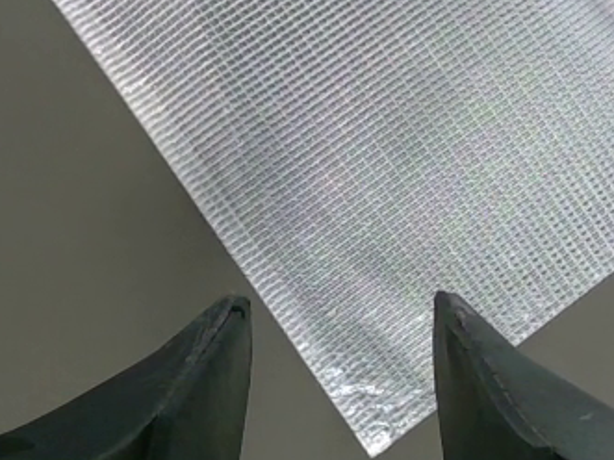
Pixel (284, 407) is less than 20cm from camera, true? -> no
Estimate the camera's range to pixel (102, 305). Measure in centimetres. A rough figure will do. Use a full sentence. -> Pixel (102, 305) appears at a camera distance of 24cm.
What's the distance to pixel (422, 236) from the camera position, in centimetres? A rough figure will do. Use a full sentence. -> The z-distance from the camera to pixel (422, 236) is 25cm.
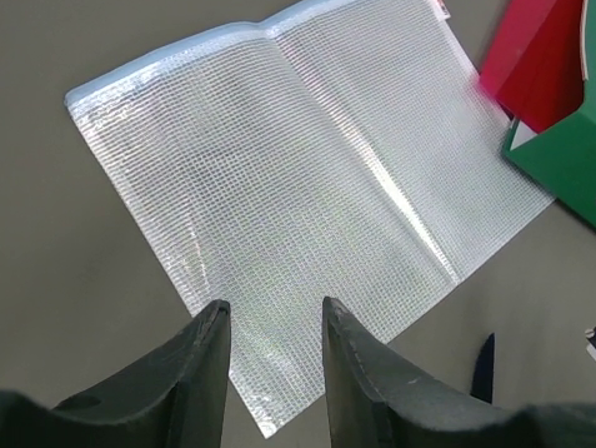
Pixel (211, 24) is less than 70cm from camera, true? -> yes
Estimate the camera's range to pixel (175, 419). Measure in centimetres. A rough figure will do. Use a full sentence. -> Pixel (175, 419) appears at a camera distance of 7cm.
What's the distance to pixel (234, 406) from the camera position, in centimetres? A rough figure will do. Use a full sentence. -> The z-distance from the camera to pixel (234, 406) is 28cm.
